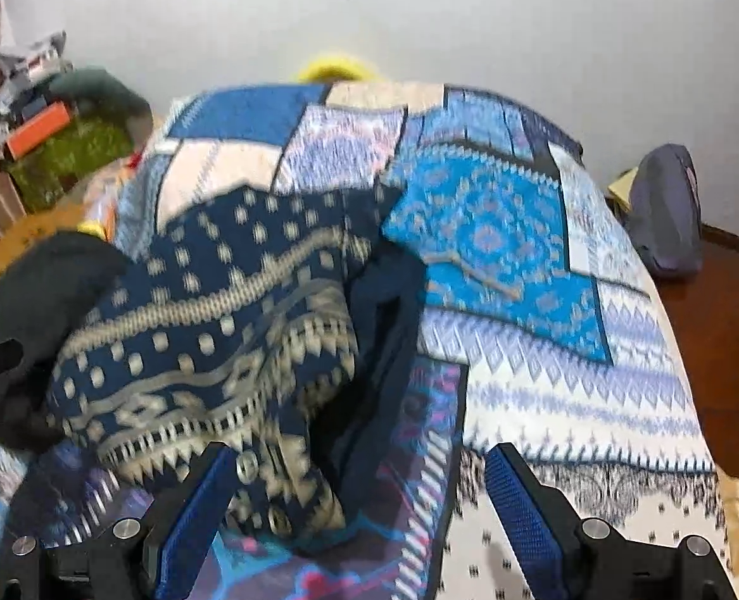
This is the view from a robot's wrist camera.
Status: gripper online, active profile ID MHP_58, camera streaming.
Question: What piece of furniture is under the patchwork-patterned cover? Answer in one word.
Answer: Bed

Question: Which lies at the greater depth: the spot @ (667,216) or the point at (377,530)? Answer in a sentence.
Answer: Of the spot @ (667,216) and the point at (377,530), the camera is farther from the spot @ (667,216).

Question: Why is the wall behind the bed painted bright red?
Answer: The wall behind the bed isn't red; it is a pale whitish grey.

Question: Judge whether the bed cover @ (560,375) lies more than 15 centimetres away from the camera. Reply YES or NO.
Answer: YES

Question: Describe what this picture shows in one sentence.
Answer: A crumpled dark navy cloth with cream patterns lies on a bed with a patchwork-print cover, with a gripper's two jaws in the foreground and some belongings around the sides.

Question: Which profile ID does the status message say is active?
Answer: MHP_58

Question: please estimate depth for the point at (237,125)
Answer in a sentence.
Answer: From where the picture was taken, the point at (237,125) is about 56.1 centimetres away.

